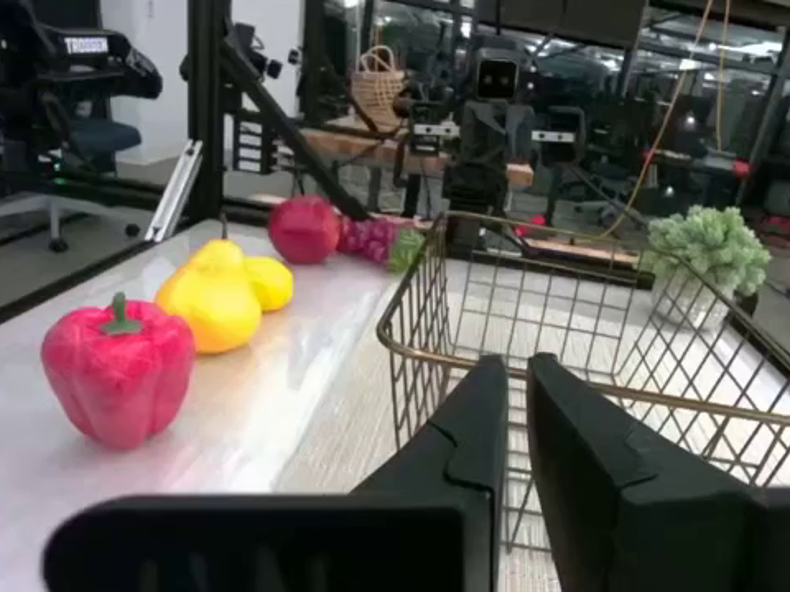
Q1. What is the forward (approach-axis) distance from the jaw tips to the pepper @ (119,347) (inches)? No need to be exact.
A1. 6

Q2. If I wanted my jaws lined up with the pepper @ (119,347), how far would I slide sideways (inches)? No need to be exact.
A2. 8 to the left

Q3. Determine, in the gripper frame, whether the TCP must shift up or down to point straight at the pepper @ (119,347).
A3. down

